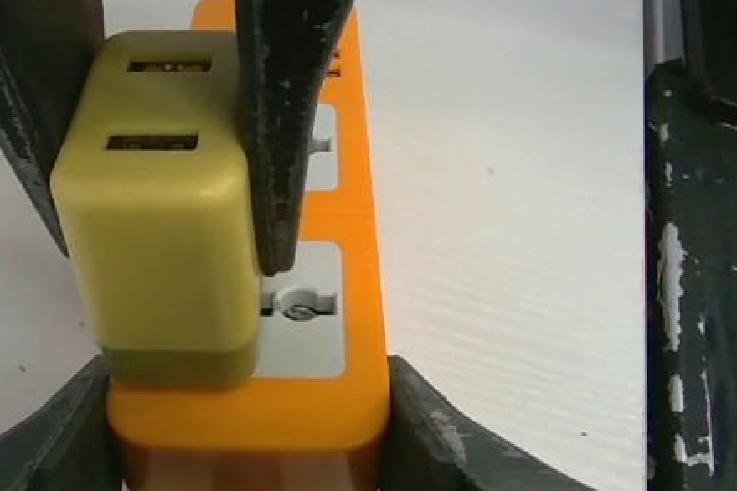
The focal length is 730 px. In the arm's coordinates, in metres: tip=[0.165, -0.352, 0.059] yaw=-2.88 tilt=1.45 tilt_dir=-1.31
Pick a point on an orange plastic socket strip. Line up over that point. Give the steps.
Orange plastic socket strip: at (275, 438)
Spot straight below the gripper: (255, 371)
Offset right in the picture ≈ 0.004 m
Offset up in the picture ≈ -0.024 m
Picture right, in the arm's axes = (cos(yaw), sin(yaw)) = (cos(-2.88), sin(-2.88)) = (-0.966, -0.259)
Picture up, in the arm's axes = (-sin(yaw), cos(yaw)) = (0.259, -0.966)
Move = offset right × picture right + offset up × picture up = 0.004 × (-0.966, -0.259) + (-0.024) × (0.259, -0.966) = (-0.010, 0.022) m
Target = tip + move = (0.165, -0.352) + (-0.010, 0.022) = (0.155, -0.330) m
Distance to move = √((-0.010)² + 0.022²) = 0.024 m
Lined up before moving (within 0.02 m)? 0.024 ≥ 0.02, so no
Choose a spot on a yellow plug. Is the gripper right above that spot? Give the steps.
Yellow plug: at (151, 165)
Spot straight below the gripper: (255, 371)
Offset right in the picture ≈ -0.013 m
Offset up in the picture ≈ -0.002 m
Picture right, in the arm's axes = (cos(yaw), sin(yaw)) = (cos(-2.88), sin(-2.88)) = (-0.966, -0.259)
Picture up, in the arm's axes = (-sin(yaw), cos(yaw)) = (0.259, -0.966)
Move = offset right × picture right + offset up × picture up = -0.013 × (-0.966, -0.259) + (-0.002) × (0.259, -0.966) = (0.012, 0.005) m
Target = tip + move = (0.165, -0.352) + (0.012, 0.005) = (0.177, -0.347) m
Distance to move = √(0.012² + 0.005²) = 0.013 m
Lined up (within 0.02 m)? 0.013 < 0.02, so yes
